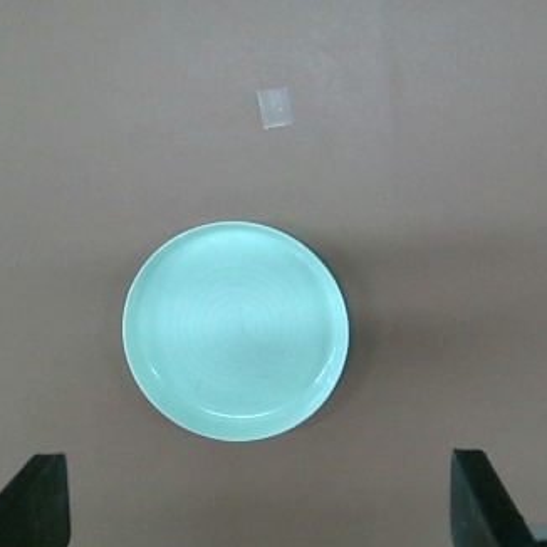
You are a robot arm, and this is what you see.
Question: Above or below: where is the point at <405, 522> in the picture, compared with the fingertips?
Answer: The point at <405, 522> appears below the fingertips in the picture.

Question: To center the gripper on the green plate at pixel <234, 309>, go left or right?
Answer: Going by the photo, left.

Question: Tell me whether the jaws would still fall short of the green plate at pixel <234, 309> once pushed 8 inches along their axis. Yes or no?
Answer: Yes

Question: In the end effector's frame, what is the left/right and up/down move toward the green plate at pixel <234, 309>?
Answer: Go 1.8 inches to the left and 1.8 inches down.

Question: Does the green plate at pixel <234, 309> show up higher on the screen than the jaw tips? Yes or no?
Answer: Yes.

